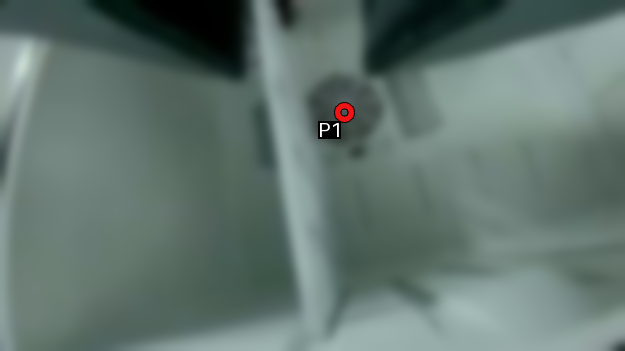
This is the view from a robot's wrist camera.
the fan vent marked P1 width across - 77mm
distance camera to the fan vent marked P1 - 283mm
